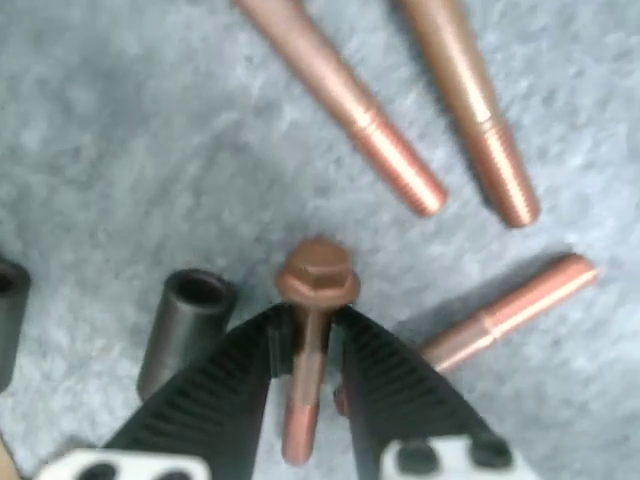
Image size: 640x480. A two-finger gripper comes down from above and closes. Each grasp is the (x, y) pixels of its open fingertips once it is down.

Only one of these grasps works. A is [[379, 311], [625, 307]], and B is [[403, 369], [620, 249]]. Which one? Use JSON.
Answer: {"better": "B", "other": "slips"}

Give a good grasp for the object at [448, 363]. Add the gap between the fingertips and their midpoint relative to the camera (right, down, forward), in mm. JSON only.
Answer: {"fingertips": [[400, 371], [620, 239]], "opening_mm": 68, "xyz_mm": [51, 19, 124]}

